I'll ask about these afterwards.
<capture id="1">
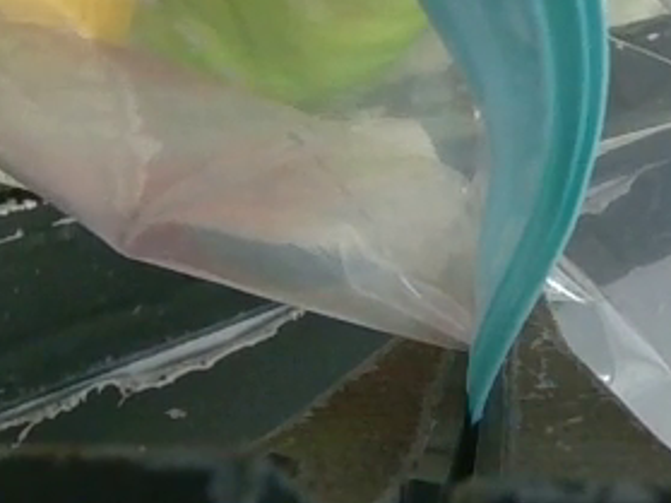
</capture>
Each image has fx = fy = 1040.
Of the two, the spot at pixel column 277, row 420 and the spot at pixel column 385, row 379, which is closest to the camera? The spot at pixel column 385, row 379
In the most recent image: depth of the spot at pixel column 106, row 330 33.8 cm
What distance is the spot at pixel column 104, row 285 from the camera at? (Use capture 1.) 33.2 cm
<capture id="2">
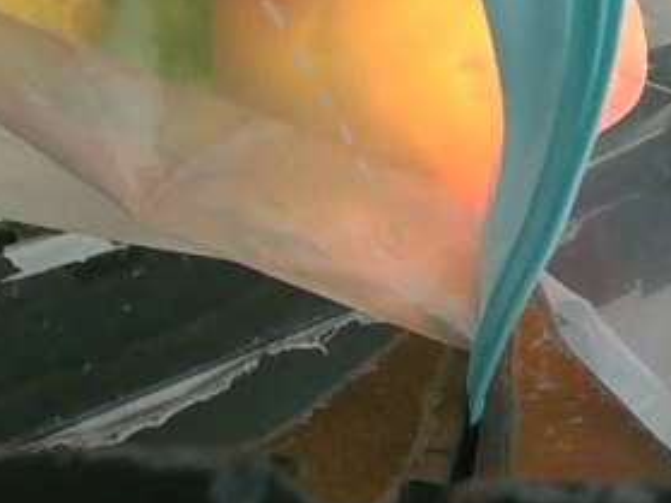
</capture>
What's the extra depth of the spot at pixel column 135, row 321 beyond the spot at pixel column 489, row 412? 25.3 cm
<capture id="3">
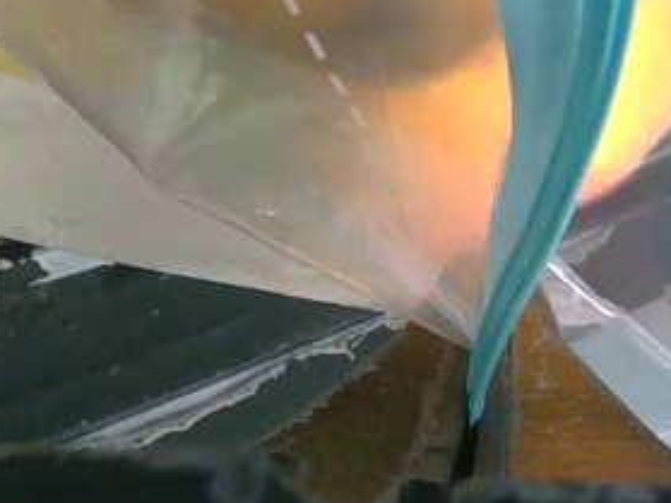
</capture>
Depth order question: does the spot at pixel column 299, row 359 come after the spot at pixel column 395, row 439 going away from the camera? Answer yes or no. Yes
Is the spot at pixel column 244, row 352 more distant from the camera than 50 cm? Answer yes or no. No
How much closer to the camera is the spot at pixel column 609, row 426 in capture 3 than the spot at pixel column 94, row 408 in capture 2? 26.0 cm
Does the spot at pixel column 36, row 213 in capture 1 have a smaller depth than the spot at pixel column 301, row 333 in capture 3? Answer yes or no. Yes
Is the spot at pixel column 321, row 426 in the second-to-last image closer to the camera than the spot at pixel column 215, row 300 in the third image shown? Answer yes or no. Yes
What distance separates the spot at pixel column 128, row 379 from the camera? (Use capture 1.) 34.6 cm
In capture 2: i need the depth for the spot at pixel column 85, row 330 33.6 cm
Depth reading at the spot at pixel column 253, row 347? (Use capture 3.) 36.2 cm
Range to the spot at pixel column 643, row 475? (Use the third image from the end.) 7.4 cm
